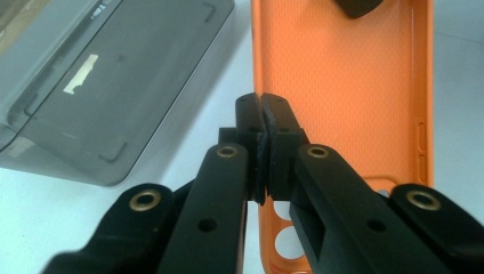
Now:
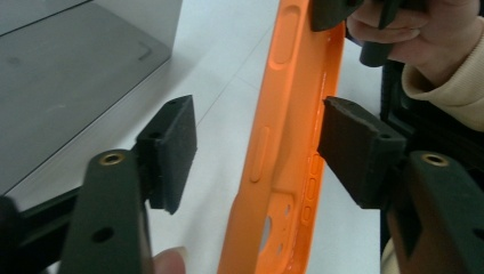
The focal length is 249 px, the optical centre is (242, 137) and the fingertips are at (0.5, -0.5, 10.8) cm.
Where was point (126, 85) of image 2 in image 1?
[200, 50]
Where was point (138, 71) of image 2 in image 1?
[207, 34]
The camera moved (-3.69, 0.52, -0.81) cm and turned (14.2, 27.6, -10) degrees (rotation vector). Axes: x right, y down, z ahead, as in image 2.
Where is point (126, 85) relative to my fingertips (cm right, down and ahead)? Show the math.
Same point in image 1: (200, 50)
Lens distortion: small
With the camera's turn undone = (200, 50) rotated by (-14.2, -27.6, 10) degrees = (76, 87)
Disparity in x = 76 - 126 = -50 px
Pixels from centre = 76 - 242 = -166 px
Depth = (focal length × move right - pixels from centre × move ahead) / disparity = (249 × (-3.69) - (-166) × (-0.81)) / (-50) = (-918.81 - 134.46) / (-50) = -1053.27 / (-50) = 21.1 cm
Right of the camera = (x - centre x) × depth / focal length = (126 - 242) × 21.1 / 249 = -9.8 cm
Down from the camera = (y - centre y) × depth / focal length = (85 - 137) × 21.1 / 249 = -4.4 cm
Offset = (right, down, depth) - fingertips = (-9.8, -4.4, 21.1) - (0.5, -0.5, 10.8) = (-10.3, -3.9, 10.3) cm
Between the fingers? no
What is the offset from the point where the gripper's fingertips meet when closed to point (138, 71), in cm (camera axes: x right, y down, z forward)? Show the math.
Same point in image 1: (207, 34)
Lens distortion: small
With the camera's turn undone = (207, 34) rotated by (-14.2, -27.6, 10) degrees = (90, 73)
Disparity in x = 90 - 138 = -48 px
Pixels from centre = 90 - 242 = -152 px
Depth = (focal length × move right - pixels from centre × move ahead) / disparity = (249 × (-3.69) - (-152) × (-0.81)) / (-48) = (-918.81 - 123.12) / (-48) = -1041.93 / (-48) = 21.7 cm
Right of the camera = (x - centre x) × depth / focal length = (138 - 242) × 21.7 / 249 = -9.1 cm
Down from the camera = (y - centre y) × depth / focal length = (71 - 137) × 21.7 / 249 = -5.8 cm
Offset = (right, down, depth) - fingertips = (-9.1, -5.8, 21.7) - (0.5, -0.5, 10.8) = (-9.6, -5.3, 10.9) cm
Between the fingers? no
